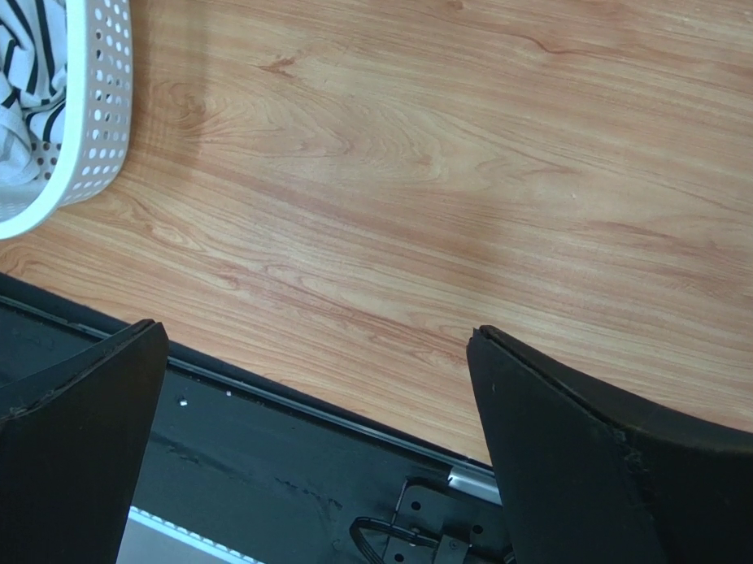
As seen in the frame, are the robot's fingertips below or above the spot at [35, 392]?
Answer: In the frame, the robot's fingertips are above the spot at [35, 392].
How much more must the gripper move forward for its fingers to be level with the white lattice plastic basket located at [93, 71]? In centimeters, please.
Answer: The white lattice plastic basket located at [93, 71] is 18.6 centimeters ahead.
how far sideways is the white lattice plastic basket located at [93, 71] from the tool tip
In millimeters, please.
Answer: Roughly 123 millimeters to the left.
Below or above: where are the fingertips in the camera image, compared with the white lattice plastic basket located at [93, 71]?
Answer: The fingertips appear below the white lattice plastic basket located at [93, 71] in the camera image.
